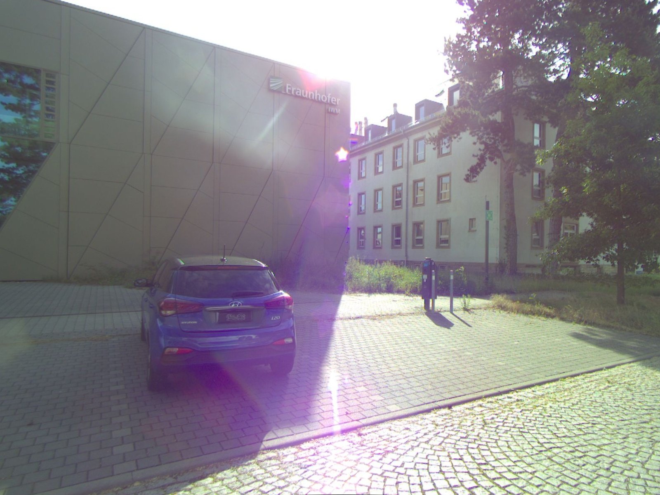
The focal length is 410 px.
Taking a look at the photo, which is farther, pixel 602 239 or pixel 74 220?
pixel 74 220

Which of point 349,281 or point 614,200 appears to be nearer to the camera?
point 614,200

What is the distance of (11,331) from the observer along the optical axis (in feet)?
23.6

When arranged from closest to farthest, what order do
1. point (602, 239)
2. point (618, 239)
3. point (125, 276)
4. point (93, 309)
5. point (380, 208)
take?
point (93, 309), point (602, 239), point (618, 239), point (125, 276), point (380, 208)

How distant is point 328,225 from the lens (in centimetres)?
2076

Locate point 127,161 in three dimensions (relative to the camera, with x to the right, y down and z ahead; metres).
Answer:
(-7.97, -3.29, 16.42)

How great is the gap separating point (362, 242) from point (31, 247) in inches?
1174

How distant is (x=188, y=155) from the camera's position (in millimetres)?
17552

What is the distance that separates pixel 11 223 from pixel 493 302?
1642 cm

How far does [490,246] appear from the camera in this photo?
27.3 meters

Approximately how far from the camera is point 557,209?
12.1 m

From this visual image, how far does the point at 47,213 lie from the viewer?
15.1 meters

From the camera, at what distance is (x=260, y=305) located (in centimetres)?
489

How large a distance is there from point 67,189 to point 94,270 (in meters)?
3.01

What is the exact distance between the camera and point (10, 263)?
14.6 m

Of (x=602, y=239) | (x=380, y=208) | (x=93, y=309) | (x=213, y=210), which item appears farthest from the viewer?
(x=380, y=208)

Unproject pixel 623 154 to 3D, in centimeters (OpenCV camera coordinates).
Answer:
(773, -235, 1042)

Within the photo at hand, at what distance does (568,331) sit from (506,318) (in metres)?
1.55

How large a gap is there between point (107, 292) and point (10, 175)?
30816mm

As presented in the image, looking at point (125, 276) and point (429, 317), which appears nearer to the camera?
point (429, 317)

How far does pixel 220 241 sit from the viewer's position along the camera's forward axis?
18177mm

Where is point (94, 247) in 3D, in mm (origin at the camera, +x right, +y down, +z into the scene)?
(-8958, -3, 15875)

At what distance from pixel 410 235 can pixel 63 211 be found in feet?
84.0
